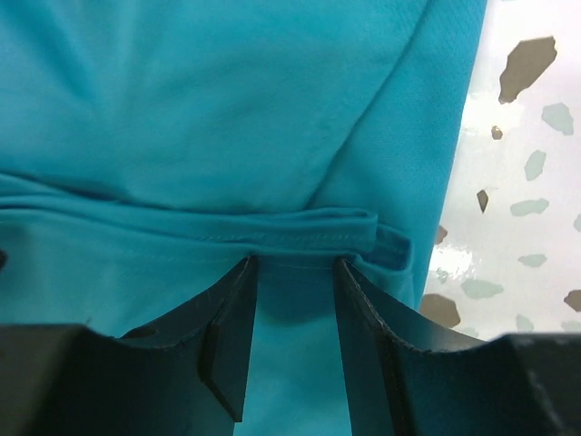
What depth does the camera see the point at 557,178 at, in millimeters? Roughly 137 millimeters.
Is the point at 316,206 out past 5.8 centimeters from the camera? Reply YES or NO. YES
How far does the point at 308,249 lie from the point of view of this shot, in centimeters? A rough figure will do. I'd estimate 14 centimeters.
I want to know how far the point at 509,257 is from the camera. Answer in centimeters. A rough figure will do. The camera is 15 centimeters from the point at 509,257.
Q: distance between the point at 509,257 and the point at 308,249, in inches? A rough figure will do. Looks like 3 inches.
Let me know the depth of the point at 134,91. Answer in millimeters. Roughly 131 millimeters.
